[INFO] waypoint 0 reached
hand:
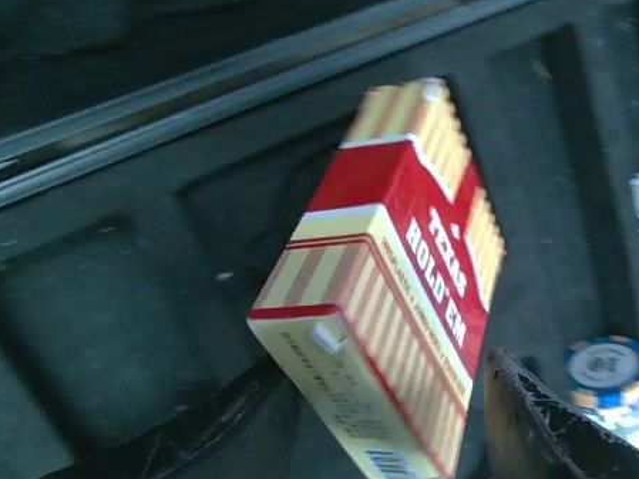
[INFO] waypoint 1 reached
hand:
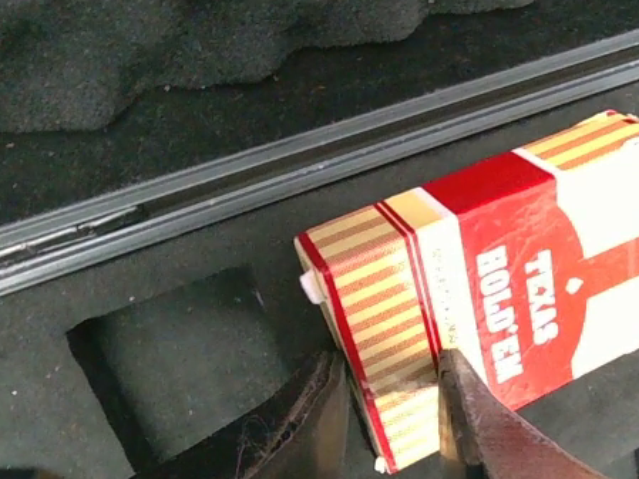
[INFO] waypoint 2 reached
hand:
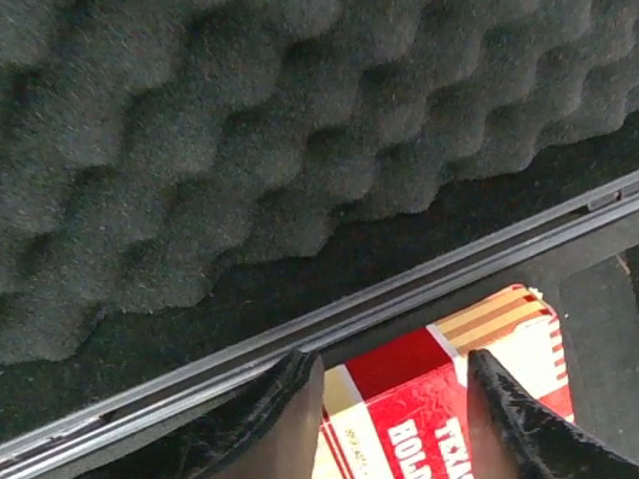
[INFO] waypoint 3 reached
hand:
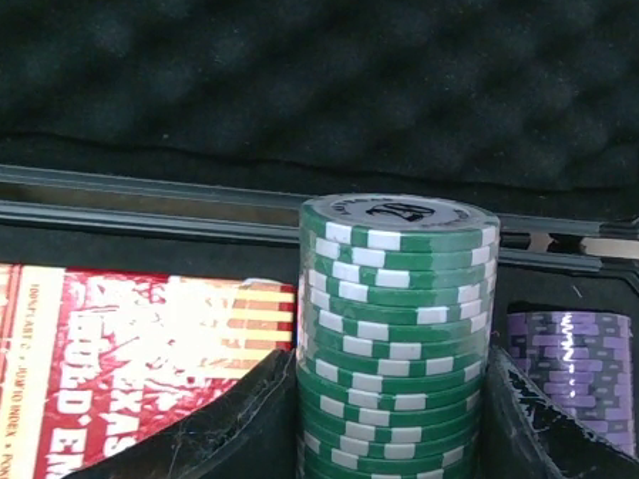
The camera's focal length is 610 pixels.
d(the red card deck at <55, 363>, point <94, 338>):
1 centimeter
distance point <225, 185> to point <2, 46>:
7 centimeters
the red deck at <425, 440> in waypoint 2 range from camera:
17 centimeters
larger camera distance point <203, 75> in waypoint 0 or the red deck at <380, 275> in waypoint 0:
point <203, 75> in waypoint 0
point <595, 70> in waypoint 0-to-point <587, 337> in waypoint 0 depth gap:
5 centimeters
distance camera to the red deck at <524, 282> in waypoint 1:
14 centimeters
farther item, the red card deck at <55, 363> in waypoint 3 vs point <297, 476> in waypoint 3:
the red card deck at <55, 363> in waypoint 3
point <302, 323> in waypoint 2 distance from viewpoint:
16 centimeters
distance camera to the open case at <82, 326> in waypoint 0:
19 centimeters
